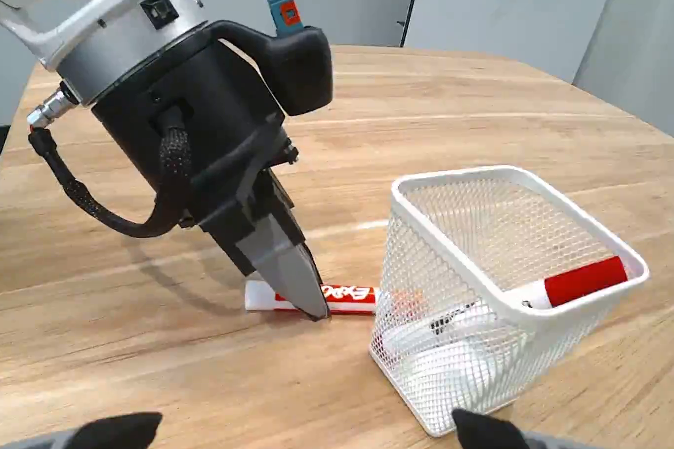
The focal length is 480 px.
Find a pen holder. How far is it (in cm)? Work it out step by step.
Pixel: (472, 234)
Endpoints: (377, 362), (560, 193)
Size in pixels = √((560 - 377)² + (362 - 193)²) = 249 px
Real size ≈ 13.3 cm
Depth = focal length × real size / size in pixels = 480 × 13.3 / 249 = 25.6 cm
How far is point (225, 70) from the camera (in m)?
0.21
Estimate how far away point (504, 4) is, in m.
2.07
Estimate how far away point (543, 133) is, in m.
0.63
